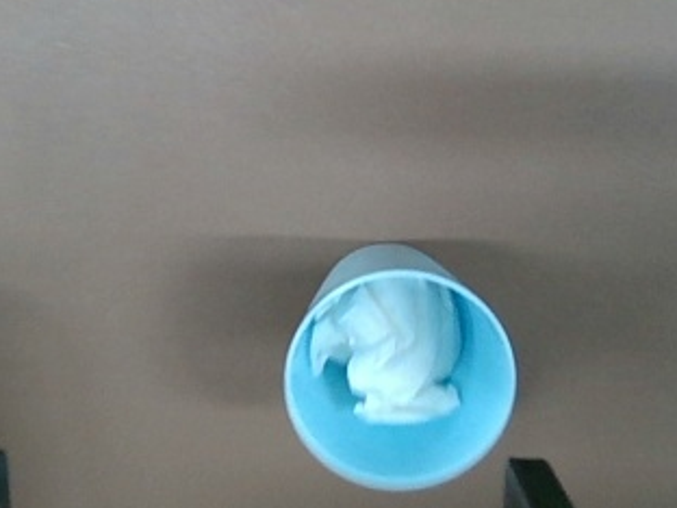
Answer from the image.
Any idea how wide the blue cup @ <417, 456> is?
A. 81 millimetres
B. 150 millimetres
A. 81 millimetres
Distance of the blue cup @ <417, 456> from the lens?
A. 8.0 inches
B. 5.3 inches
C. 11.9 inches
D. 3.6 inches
C. 11.9 inches
